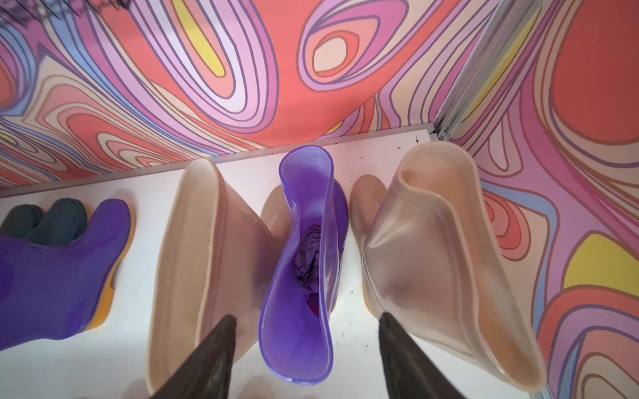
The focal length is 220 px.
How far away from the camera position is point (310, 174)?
0.191 metres

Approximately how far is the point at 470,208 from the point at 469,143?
398mm

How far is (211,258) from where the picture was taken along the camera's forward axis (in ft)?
0.554

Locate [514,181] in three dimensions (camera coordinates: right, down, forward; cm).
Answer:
(34.5, -2.8, 37.2)

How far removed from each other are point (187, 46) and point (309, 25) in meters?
0.193

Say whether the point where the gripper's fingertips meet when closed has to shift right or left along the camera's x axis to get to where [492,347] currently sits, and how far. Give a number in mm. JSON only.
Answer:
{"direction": "right", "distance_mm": 110}

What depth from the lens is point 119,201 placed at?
19.17 inches

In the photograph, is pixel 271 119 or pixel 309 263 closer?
pixel 309 263

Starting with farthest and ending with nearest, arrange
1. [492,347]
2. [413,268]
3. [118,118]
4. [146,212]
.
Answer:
[146,212], [118,118], [413,268], [492,347]

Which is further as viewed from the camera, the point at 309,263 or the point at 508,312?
the point at 309,263

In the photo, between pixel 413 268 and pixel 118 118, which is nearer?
pixel 413 268

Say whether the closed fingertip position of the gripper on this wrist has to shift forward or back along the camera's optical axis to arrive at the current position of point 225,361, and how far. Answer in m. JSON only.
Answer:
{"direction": "back", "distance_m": 0.026}

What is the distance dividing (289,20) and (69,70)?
0.368 metres

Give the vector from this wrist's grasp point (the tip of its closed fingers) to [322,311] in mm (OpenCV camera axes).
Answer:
(9, 19, 55)

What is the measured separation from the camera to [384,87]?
0.443 m

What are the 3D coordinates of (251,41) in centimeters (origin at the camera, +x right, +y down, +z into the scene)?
(-9.0, -23.3, 35.3)

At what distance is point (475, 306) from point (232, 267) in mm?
182

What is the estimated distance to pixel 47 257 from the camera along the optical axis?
0.350 meters

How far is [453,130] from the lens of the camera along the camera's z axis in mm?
516

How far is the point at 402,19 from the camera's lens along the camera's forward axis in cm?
34.2

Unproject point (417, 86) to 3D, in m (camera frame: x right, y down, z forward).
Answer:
(0.220, -0.211, 0.449)

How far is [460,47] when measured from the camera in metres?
0.386

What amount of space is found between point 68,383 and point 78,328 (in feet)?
0.352

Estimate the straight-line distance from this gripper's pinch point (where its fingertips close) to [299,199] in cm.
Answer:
10.6

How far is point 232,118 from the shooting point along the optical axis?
479 mm

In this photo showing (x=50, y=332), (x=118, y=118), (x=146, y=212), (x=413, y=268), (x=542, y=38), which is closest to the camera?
(x=413, y=268)

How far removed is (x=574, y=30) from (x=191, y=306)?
1.611 feet
